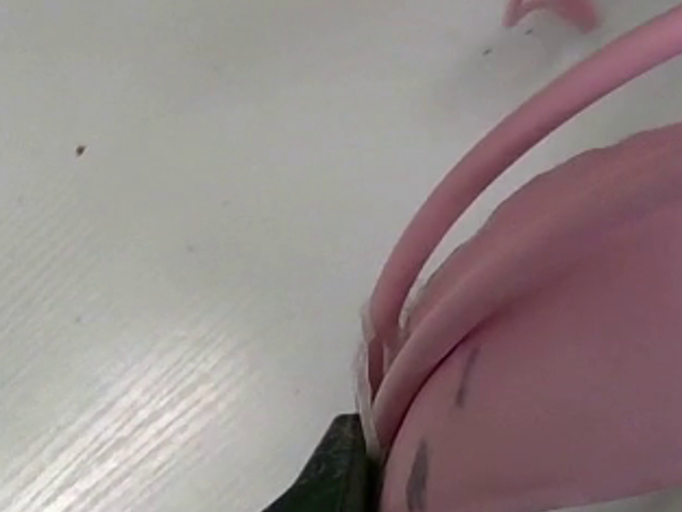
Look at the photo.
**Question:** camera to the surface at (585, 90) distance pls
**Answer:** 108 millimetres

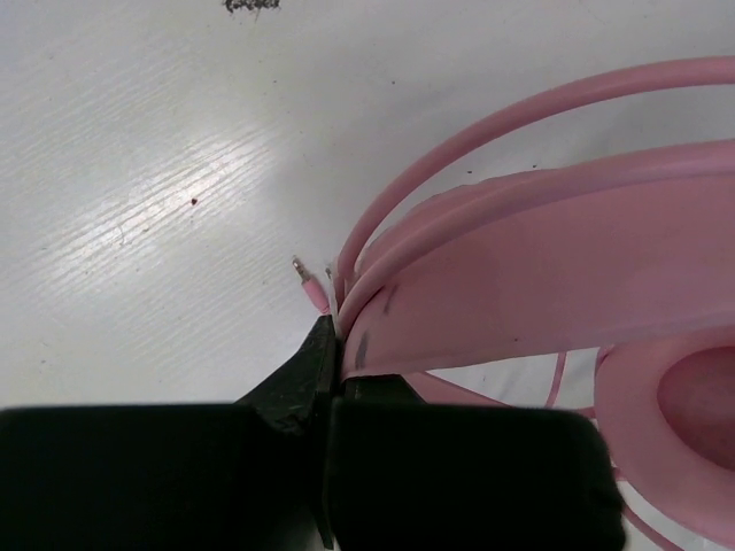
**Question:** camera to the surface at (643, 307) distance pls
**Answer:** 80 millimetres

